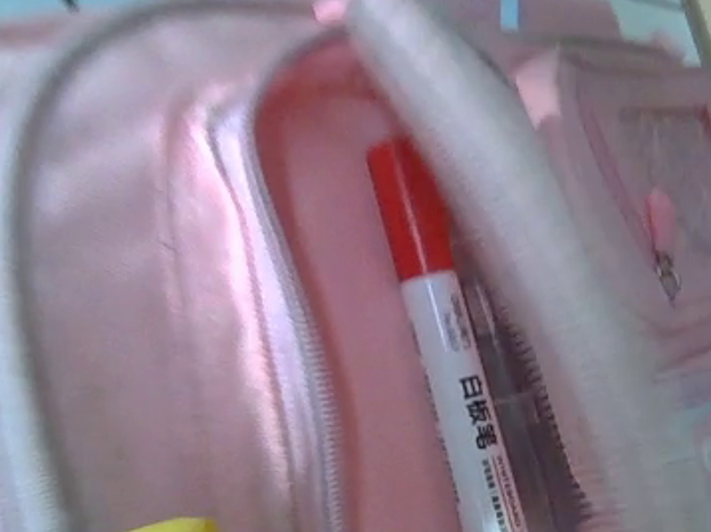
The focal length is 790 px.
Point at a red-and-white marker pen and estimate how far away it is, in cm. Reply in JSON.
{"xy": [463, 439], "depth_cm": 20.1}
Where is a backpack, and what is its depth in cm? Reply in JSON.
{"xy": [78, 280], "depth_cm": 14.6}
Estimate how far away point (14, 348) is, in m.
0.132
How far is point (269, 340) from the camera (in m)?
0.166
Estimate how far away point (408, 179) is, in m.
0.203
